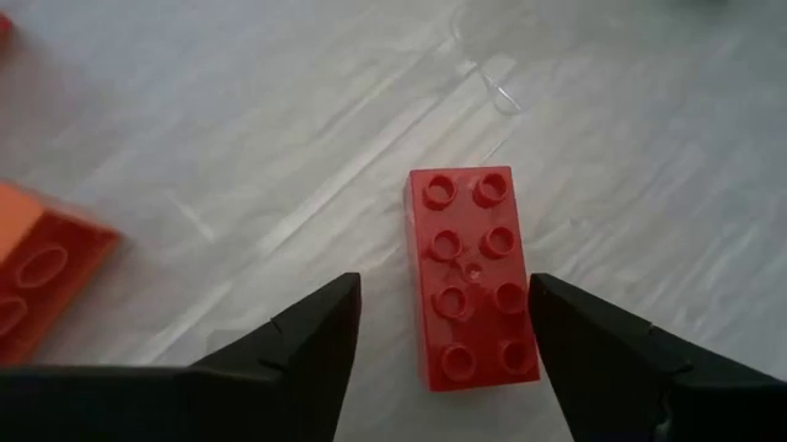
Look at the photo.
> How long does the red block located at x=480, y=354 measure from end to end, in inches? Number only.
2.4
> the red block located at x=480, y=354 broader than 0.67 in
yes
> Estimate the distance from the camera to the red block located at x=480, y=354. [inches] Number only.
4.3
